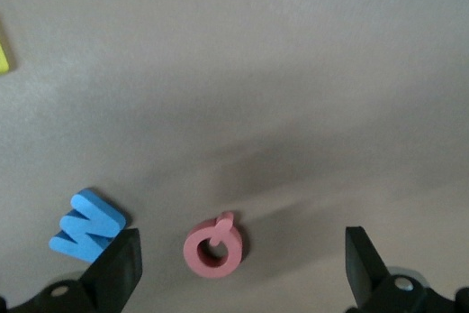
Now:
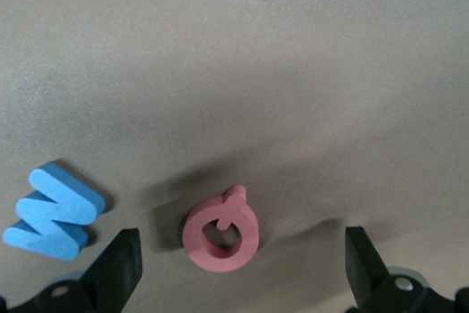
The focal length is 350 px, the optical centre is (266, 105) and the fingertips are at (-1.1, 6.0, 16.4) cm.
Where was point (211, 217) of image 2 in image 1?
[205, 236]
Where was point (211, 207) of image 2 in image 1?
[205, 229]
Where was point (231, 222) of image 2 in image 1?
[220, 240]
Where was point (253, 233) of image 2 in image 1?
[237, 250]
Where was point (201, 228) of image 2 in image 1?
[197, 244]
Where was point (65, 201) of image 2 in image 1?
[96, 219]
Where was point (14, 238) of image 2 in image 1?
[57, 245]
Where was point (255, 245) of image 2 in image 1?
[238, 258]
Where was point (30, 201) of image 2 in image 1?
[70, 218]
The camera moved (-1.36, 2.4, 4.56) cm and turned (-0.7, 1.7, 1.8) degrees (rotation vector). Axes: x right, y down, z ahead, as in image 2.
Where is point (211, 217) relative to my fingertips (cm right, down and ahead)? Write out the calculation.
Same point in image 1: (205, 236)
Lens distortion: small
Corrected for the turn = (205, 236) rotated by (0.7, -1.7, -1.8) degrees = (199, 234)
Shift in y = 234 - 217 = 17 px
Pixels from centre = 234 - 105 = 129 px
Depth = (focal length * move down - pixels from centre * move ahead) / shift = (350 * 2.4 - 129 * 4.56) / 17 = (840 - 588.24) / 17 = 251.76 / 17 = 14.8 cm
Right of the camera = (x - centre x) * depth / focal length = (211 - 266) * 14.8 / 350 = -2.3 cm
Down from the camera = (y - centre y) * depth / focal length = (217 - 105) * 14.8 / 350 = 4.7 cm
Offset = (right, down, depth) - fingertips = (-2.3, 4.7, 14.8) - (-1.1, 6.0, 16.4) = (-1.2, -1.3, -1.6) cm
Between the fingers? maybe
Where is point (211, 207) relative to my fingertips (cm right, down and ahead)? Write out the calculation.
Same point in image 1: (205, 229)
Lens distortion: small
Corrected for the turn = (205, 229) rotated by (0.7, -1.7, -1.8) degrees = (198, 227)
Shift in y = 227 - 207 = 20 px
Pixels from centre = 227 - 105 = 122 px
Depth = (focal length * move down - pixels from centre * move ahead) / shift = (350 * 2.4 - 122 * 4.56) / 20 = (840 - 556.32) / 20 = 283.68 / 20 = 14.2 cm
Right of the camera = (x - centre x) * depth / focal length = (211 - 266) * 14.2 / 350 = -2.2 cm
Down from the camera = (y - centre y) * depth / focal length = (207 - 105) * 14.2 / 350 = 4.1 cm
Offset = (right, down, depth) - fingertips = (-2.2, 4.1, 14.2) - (-1.1, 6.0, 16.4) = (-1.1, -1.9, -2.2) cm
Between the fingers? no
